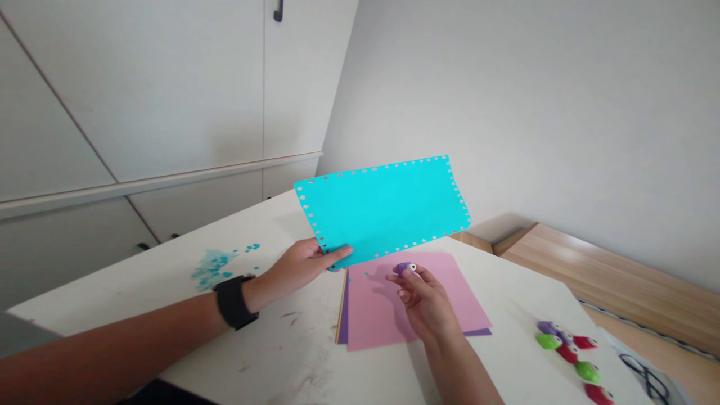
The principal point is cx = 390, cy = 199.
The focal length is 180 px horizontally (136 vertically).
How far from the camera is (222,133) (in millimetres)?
513

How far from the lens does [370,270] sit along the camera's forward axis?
38.4 centimetres

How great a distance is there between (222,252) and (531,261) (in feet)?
4.445

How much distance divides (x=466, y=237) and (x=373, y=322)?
3.347 ft

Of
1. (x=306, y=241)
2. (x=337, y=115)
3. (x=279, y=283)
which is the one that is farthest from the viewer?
(x=337, y=115)

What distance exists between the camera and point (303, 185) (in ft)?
0.800

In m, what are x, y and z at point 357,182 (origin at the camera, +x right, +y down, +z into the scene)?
(-0.055, -0.037, 0.290)

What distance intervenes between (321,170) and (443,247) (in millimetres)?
933

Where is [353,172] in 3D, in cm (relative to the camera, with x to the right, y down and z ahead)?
(-5.9, -5.9, 28.3)

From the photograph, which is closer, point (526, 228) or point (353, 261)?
point (353, 261)

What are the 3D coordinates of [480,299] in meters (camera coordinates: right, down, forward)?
(0.218, 0.317, 0.420)

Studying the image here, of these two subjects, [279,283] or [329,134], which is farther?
[329,134]

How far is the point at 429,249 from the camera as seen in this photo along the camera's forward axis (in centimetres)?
52.5

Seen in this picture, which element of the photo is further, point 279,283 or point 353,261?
point 353,261

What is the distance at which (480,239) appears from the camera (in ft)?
3.938

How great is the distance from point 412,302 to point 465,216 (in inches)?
9.14

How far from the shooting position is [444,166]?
359mm

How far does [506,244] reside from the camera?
105.3 cm

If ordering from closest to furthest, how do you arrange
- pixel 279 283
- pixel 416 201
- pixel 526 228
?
pixel 279 283
pixel 416 201
pixel 526 228

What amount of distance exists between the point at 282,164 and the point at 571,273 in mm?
1751

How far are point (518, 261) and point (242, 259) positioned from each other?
4.189 ft

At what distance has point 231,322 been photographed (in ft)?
0.682

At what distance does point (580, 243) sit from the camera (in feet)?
3.103
